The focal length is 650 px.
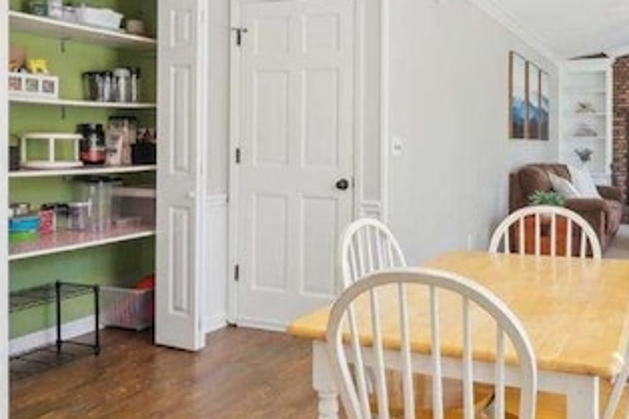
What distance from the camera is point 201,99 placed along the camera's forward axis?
3631 millimetres

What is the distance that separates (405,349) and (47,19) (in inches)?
107

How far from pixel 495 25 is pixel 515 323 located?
529 centimetres

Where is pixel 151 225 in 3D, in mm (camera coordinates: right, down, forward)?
(-966, 86, 4227)

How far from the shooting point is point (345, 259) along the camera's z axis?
206 centimetres

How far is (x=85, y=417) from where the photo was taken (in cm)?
296

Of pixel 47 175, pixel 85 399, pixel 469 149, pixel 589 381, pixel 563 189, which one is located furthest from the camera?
pixel 563 189

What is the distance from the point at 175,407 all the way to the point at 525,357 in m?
2.10

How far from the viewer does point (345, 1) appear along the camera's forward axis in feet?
12.4

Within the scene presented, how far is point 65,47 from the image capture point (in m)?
3.94

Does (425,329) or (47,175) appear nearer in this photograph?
(425,329)

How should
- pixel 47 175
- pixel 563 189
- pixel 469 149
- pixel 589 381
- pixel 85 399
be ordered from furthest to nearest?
pixel 563 189, pixel 469 149, pixel 47 175, pixel 85 399, pixel 589 381

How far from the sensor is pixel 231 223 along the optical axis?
4.25m

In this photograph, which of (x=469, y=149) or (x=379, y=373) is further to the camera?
(x=469, y=149)

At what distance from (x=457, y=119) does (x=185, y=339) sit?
2.61 m

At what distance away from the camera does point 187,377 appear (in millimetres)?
3367

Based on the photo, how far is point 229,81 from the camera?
417 centimetres

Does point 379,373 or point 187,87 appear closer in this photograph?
point 379,373

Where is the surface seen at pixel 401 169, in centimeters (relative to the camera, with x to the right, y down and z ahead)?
(55, -25, 398)

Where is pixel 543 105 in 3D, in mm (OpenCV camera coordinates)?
(3019, -1369, 8121)

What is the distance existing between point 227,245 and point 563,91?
6821 mm

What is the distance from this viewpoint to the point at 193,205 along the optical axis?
3.72 metres

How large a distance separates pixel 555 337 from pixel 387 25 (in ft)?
8.61
